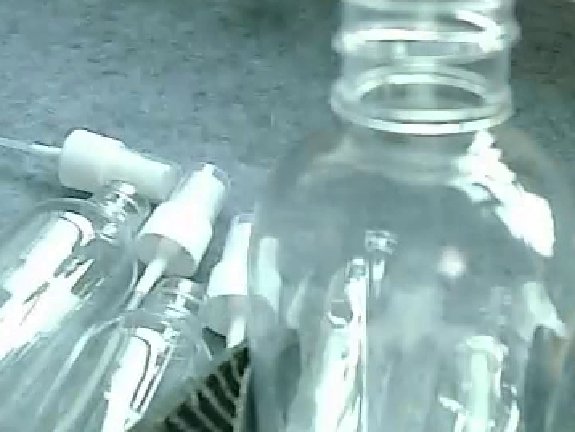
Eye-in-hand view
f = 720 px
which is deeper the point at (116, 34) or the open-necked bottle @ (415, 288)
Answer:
The point at (116, 34).
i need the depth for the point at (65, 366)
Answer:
Approximately 23.5 centimetres.
